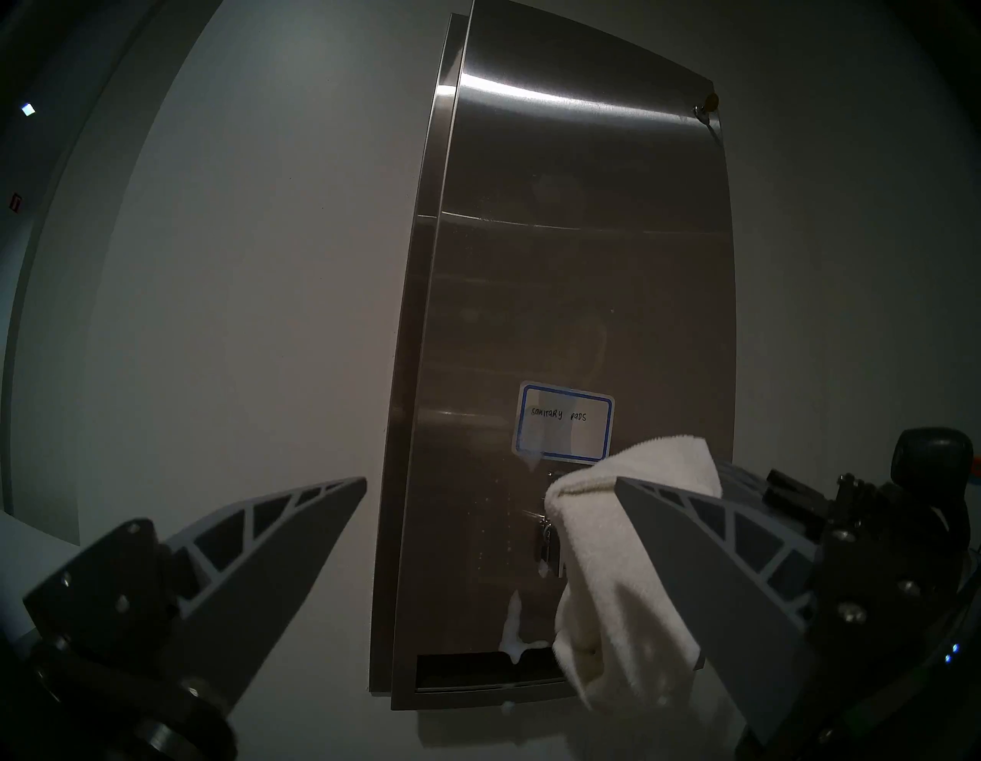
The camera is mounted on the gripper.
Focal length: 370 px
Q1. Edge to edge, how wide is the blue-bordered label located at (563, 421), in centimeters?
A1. 5.8

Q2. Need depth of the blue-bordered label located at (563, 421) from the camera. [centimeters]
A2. 29.9

